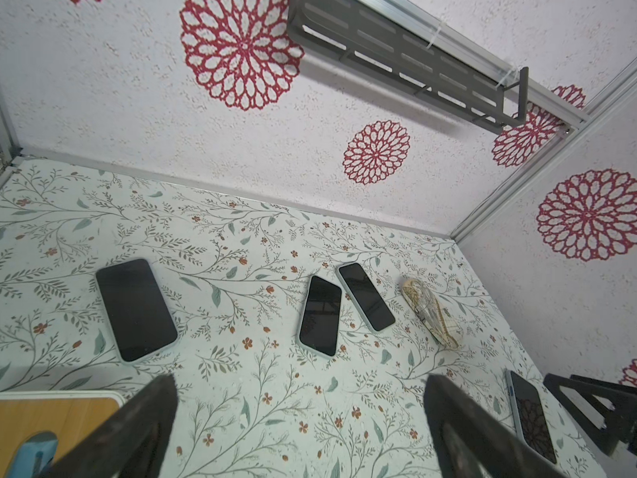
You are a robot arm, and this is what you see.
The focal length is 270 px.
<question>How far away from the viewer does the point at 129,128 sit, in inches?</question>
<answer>~19.7 inches</answer>
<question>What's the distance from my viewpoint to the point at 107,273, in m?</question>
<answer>~0.371 metres</answer>
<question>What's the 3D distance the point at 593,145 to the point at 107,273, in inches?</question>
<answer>~41.8 inches</answer>
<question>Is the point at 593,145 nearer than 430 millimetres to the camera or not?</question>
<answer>No</answer>
